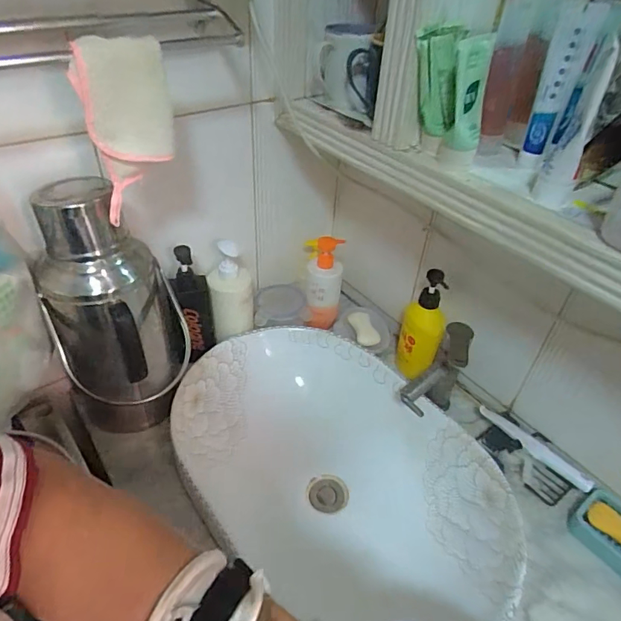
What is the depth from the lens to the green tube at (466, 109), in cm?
53.0
